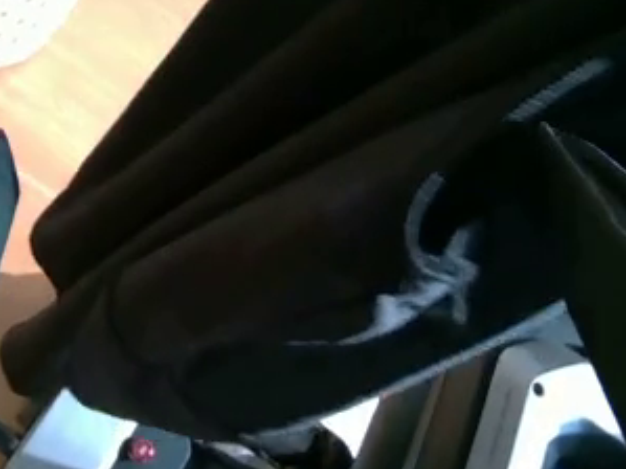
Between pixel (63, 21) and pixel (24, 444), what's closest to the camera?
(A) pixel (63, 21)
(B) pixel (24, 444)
B
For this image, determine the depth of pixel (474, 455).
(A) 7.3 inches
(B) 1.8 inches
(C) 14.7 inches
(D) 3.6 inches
C
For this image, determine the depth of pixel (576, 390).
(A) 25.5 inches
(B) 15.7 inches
B
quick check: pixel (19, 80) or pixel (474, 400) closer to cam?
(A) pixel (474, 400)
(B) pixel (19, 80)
A
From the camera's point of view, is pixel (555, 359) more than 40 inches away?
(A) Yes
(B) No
B
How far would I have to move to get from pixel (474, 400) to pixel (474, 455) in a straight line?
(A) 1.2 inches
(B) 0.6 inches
A
